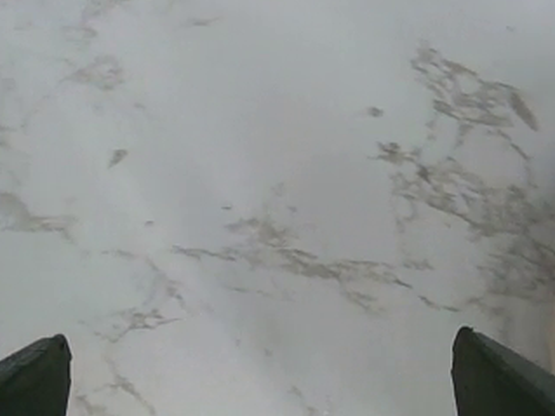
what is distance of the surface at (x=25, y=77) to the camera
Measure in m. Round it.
0.35m.

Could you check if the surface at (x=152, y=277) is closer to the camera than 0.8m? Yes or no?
Yes.

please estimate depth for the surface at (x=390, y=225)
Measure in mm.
301mm.

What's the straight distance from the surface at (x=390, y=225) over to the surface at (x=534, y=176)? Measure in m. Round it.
0.06m.

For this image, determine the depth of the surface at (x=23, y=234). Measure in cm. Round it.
34cm.

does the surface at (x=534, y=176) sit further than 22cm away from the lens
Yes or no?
Yes.

